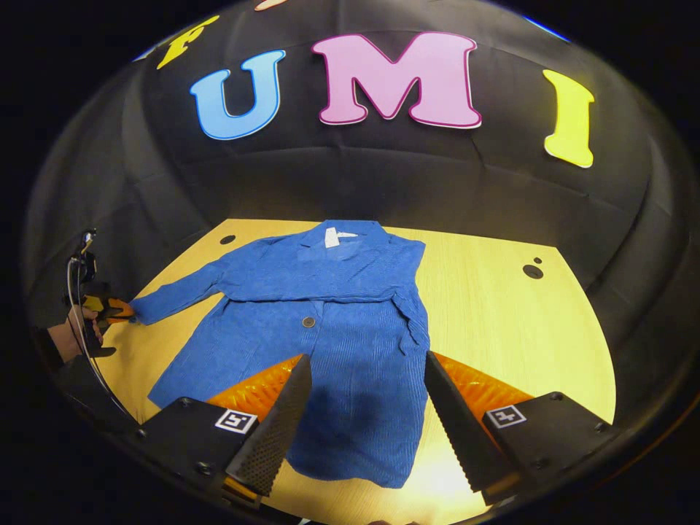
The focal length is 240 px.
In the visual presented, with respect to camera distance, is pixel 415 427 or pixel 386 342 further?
pixel 386 342

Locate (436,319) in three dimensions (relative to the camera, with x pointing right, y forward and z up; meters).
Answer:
(0.139, 0.350, -0.104)

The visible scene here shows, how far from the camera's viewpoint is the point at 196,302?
420 mm

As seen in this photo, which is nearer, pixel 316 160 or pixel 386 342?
pixel 386 342

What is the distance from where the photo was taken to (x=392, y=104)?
373 millimetres

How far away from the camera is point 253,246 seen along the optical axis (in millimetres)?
587

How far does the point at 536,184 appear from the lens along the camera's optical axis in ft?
1.276

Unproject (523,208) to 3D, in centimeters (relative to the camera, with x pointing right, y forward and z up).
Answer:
(43.4, 45.3, 15.8)

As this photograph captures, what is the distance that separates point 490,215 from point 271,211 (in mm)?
644

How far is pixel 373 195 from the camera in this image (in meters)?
0.573

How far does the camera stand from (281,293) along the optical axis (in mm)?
411

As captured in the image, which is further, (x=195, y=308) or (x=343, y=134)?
(x=343, y=134)

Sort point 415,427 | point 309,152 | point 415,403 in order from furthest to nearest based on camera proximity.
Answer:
point 309,152 → point 415,403 → point 415,427

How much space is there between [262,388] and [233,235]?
0.684 meters

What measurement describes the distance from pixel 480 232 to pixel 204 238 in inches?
33.85

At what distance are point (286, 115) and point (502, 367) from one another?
2.346 ft

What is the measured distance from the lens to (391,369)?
0.871 feet

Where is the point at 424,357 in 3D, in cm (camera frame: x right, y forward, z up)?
(9.5, 26.7, -14.0)

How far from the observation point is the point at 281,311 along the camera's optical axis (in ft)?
1.243

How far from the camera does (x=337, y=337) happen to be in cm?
32.6

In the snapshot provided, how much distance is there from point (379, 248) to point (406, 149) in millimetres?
266

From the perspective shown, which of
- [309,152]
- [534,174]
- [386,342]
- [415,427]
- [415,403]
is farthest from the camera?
[309,152]

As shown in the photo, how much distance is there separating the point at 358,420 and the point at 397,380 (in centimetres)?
7.6
